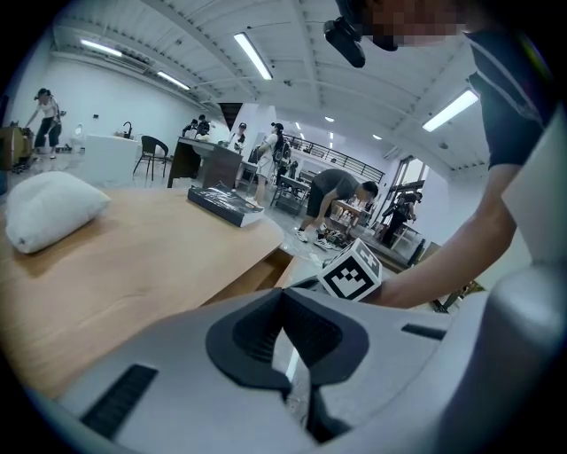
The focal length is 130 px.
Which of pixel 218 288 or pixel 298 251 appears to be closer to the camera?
pixel 218 288

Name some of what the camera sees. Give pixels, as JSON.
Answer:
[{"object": "tabletop", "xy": [115, 265]}]

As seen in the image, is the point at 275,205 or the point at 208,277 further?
the point at 275,205

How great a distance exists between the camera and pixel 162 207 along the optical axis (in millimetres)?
301

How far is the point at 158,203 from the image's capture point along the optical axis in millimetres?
309

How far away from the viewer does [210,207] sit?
41.0 centimetres

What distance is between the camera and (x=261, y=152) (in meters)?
2.226

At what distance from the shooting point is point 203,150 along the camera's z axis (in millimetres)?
1233

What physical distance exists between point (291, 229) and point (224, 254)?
6.120 ft

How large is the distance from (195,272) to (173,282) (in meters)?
0.039

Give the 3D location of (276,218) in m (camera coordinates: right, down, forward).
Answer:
(-0.077, -0.075, 2.332)

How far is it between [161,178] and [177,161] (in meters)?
0.897

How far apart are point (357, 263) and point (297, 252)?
130.3cm

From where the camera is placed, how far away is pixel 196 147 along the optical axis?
126.1cm

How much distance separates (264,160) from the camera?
2.239 m

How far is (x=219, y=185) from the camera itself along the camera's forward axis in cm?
54.4

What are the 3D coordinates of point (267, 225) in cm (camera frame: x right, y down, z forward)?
(-5.4, 1.1, 50.2)

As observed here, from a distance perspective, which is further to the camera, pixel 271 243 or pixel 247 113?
pixel 247 113
